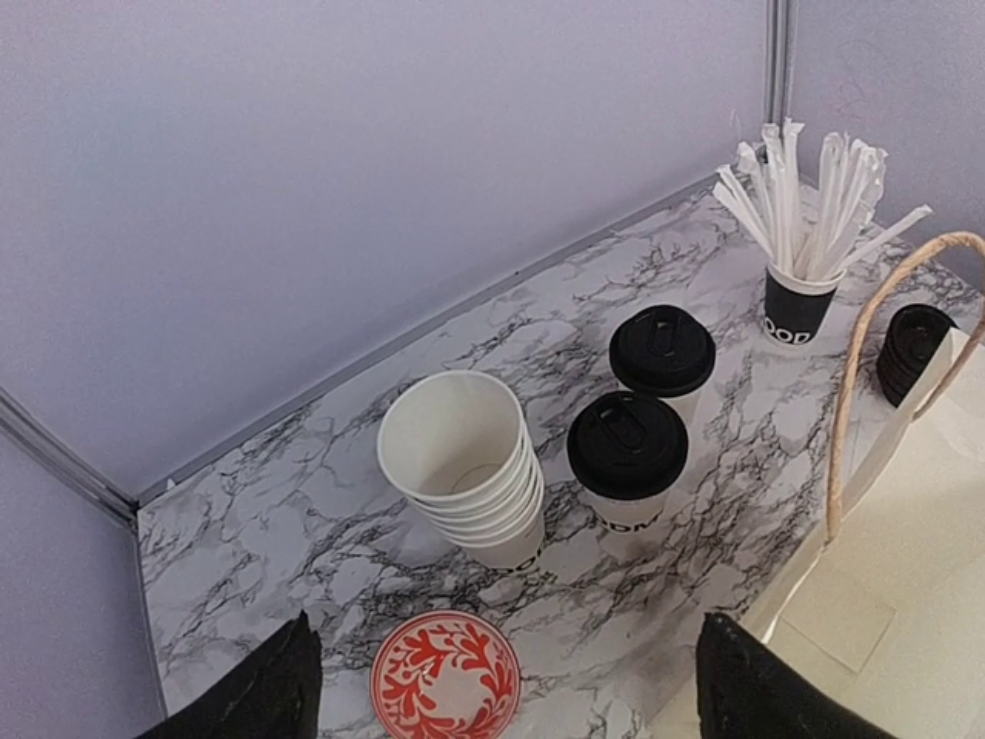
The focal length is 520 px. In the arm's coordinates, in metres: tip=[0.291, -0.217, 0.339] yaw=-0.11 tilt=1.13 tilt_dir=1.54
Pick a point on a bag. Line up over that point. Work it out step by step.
Bag: pixel (873, 611)
Spot straight below the gripper: (584, 717)
Error right in the picture ≈ 0.254 m
Error up in the picture ≈ 0.042 m
Picture right, in the arm's axes = (cos(yaw), sin(yaw)) = (cos(-0.11), sin(-0.11)) = (0.994, -0.110)
Picture up, in the arm's axes = (-sin(yaw), cos(yaw)) = (0.110, 0.994)
Move = error right × picture right + error up × picture up = 0.254 × (0.994, -0.110) + 0.042 × (0.110, 0.994) = (0.257, 0.014) m
New position = tip + move = (0.291, -0.217) + (0.257, 0.014) = (0.548, -0.203) m
Distance to move = √(0.257² + 0.014²) = 0.257 m
Already lined up (within 0.02 m)? 0.257 ≥ 0.02, so no
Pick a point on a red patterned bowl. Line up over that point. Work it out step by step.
Red patterned bowl: pixel (447, 670)
Spot straight below the gripper: (584, 717)
Error right in the picture ≈ -0.108 m
Error up in the picture ≈ 0.042 m
Picture right, in the arm's axes = (cos(yaw), sin(yaw)) = (cos(-0.11), sin(-0.11)) = (0.994, -0.110)
Picture up, in the arm's axes = (-sin(yaw), cos(yaw)) = (0.110, 0.994)
Move = error right × picture right + error up × picture up = -0.108 × (0.994, -0.110) + 0.042 × (0.110, 0.994) = (-0.103, 0.054) m
New position = tip + move = (0.291, -0.217) + (-0.103, 0.054) = (0.188, -0.163) m
Distance to move = √((-0.103)² + 0.054²) = 0.116 m
Already lined up (within 0.02 m)? 0.116 ≥ 0.02, so no
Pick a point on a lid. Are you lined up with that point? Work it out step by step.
Lid: pixel (627, 439)
Spot straight below the gripper: (584, 717)
Error right in the picture ≈ 0.049 m
Error up in the picture ≈ 0.179 m
Picture right, in the arm's axes = (cos(yaw), sin(yaw)) = (cos(-0.11), sin(-0.11)) = (0.994, -0.110)
Picture up, in the arm's axes = (-sin(yaw), cos(yaw)) = (0.110, 0.994)
Move = error right × picture right + error up × picture up = 0.049 × (0.994, -0.110) + 0.179 × (0.110, 0.994) = (0.068, 0.173) m
New position = tip + move = (0.291, -0.217) + (0.068, 0.173) = (0.359, -0.044) m
Distance to move = √(0.068² + 0.173²) = 0.186 m
Lined up (within 0.02 m)? 0.186 ≥ 0.02, so no
